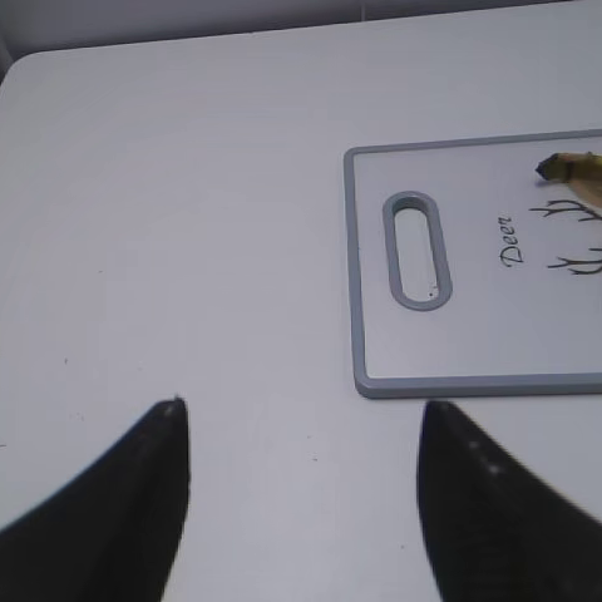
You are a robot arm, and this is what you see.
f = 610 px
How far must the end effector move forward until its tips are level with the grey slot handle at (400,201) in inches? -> Only counting the approach direction, the grey slot handle is forward of the fingertip plane by 14.1 in.
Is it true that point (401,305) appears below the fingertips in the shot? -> No.
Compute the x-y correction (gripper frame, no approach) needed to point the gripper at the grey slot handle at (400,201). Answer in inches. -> The in-plane displacement from the gripper axis to the grey slot handle at (400,201) amounts to 3.1 in right and 1.3 in down.
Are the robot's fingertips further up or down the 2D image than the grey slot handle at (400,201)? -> The robot's fingertips are further down in the 2D image.
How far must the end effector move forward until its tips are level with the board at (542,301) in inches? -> Only counting the approach direction, the board is forward of the fingertip plane by 10.4 in.
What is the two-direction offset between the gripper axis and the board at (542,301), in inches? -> To center the board at (542,301) on the tool axis, the gripper moves 6.1 in right and 3.0 in down.
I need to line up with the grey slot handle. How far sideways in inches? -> With respect to the gripper tips, the lateral displacement of the grey slot handle is 3.1 in right.
